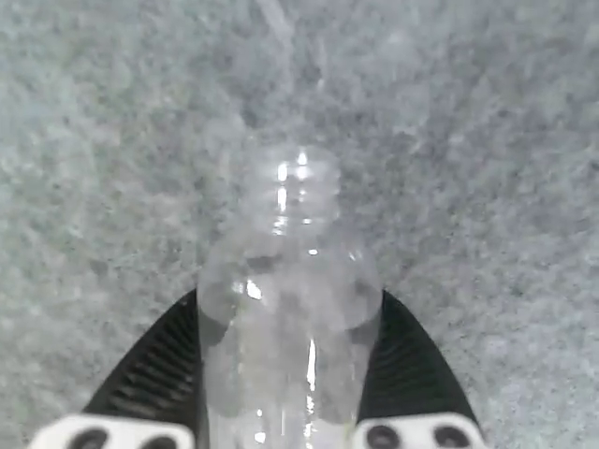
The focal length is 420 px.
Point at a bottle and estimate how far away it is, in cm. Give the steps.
Position in the image: (290, 292)
Edges: (197, 296), (381, 296)
Apparent size = 381 - 197 = 184 px
True size ~ 4.9 cm
Depth = focal length * true size / apparent size = 420 * 4.9 / 184 = 11.2 cm
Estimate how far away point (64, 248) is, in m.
0.11
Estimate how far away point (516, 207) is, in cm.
11.5
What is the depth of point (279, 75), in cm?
9.9
